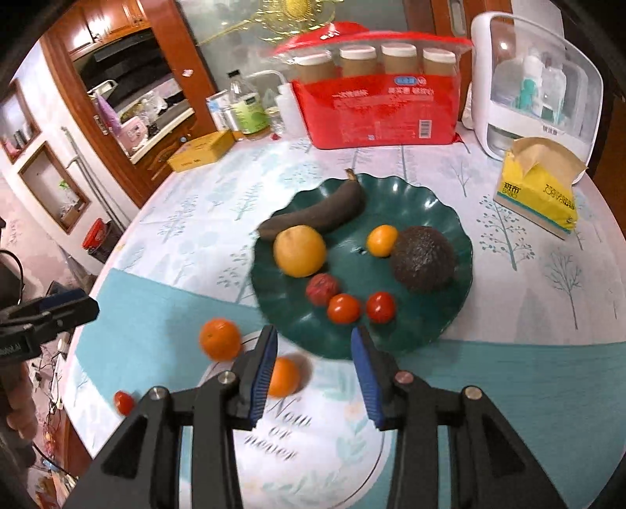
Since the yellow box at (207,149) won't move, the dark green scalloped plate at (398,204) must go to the left in the image to meet it.
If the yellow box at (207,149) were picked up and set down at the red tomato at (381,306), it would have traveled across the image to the right.
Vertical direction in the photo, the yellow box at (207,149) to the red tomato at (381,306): down.
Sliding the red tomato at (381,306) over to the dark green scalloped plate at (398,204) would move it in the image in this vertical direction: up.
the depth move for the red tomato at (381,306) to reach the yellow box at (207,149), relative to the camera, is farther
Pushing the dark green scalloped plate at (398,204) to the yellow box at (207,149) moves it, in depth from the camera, farther
